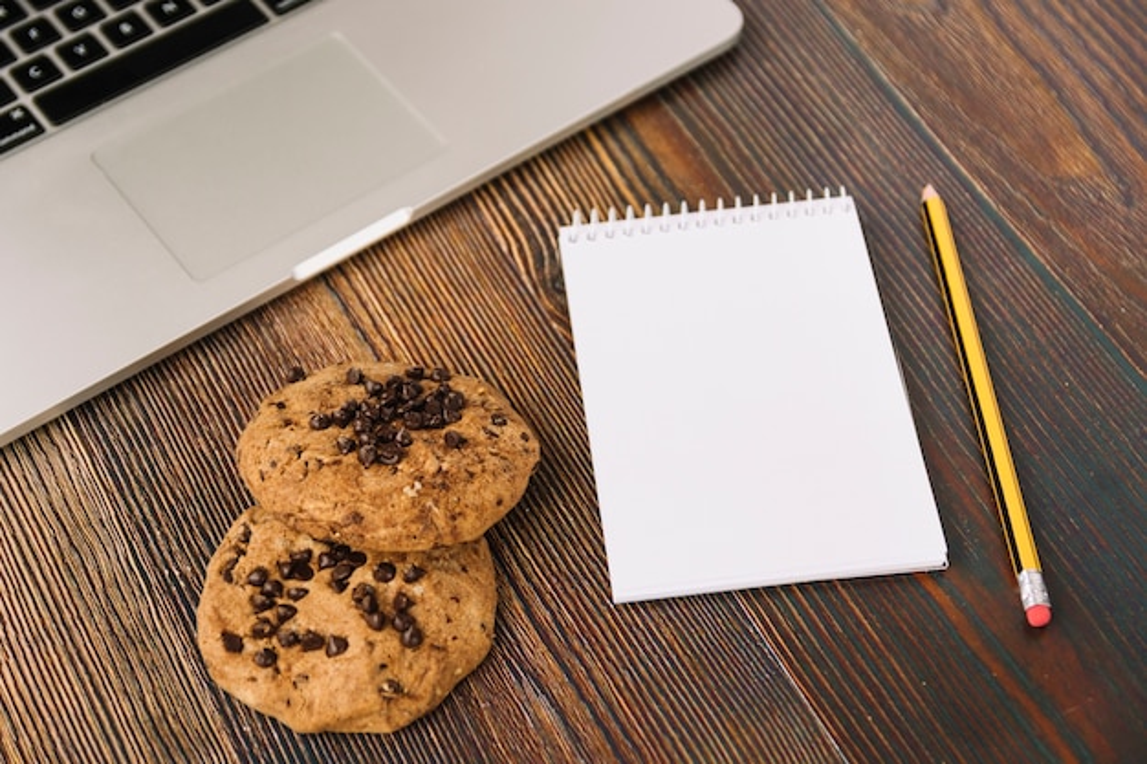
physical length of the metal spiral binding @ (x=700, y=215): 104 mm
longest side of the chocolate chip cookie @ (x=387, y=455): 94 mm
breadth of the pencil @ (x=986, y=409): 8 mm
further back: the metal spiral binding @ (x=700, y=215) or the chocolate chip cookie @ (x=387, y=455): the metal spiral binding
